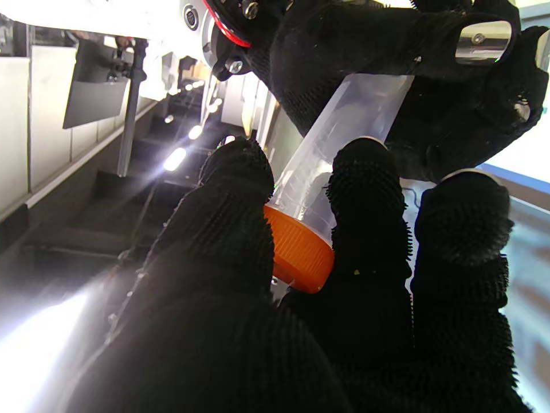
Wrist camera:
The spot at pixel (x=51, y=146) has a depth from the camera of 369.8 cm.
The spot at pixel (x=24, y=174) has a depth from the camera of 336.8 cm.
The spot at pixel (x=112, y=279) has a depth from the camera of 330.7 cm.
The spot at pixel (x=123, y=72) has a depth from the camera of 120.6 cm.
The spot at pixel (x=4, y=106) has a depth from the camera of 287.6 cm.
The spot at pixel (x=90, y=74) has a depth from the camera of 101.6 cm.
